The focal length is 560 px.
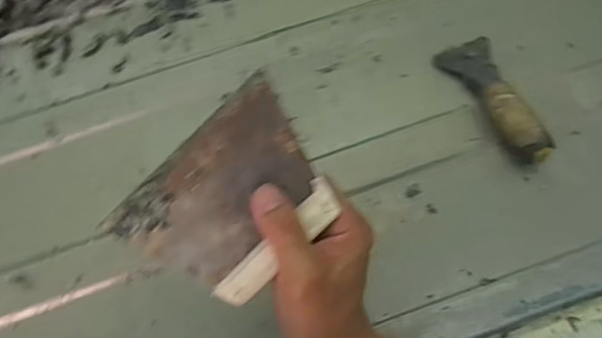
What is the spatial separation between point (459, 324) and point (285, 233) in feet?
0.653

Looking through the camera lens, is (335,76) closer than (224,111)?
No

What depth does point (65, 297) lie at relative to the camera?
0.477 metres

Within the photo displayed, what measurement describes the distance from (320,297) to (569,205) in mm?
285

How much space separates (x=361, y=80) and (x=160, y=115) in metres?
0.200

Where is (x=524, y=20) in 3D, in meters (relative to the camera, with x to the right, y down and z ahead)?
(0.235, -0.156, 0.584)

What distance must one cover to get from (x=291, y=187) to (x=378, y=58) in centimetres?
25.7

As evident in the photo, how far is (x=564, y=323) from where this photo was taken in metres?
0.466

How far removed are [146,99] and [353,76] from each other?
206mm

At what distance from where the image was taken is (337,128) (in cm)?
53.0

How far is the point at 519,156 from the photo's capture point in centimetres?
51.2

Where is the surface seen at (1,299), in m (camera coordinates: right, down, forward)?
(-0.260, 0.114, 0.482)

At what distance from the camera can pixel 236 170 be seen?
0.350 meters

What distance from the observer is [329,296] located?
0.343m

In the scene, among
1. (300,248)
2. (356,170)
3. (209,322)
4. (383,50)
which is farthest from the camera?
(383,50)

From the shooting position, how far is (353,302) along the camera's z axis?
356mm

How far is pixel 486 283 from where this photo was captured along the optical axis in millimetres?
468

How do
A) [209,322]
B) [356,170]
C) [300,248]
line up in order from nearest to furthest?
1. [300,248]
2. [209,322]
3. [356,170]

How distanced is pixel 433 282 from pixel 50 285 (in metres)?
0.331

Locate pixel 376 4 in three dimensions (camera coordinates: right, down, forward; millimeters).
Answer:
(80, -175, 589)

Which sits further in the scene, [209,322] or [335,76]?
[335,76]

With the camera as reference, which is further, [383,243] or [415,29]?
[415,29]

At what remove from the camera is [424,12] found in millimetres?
587
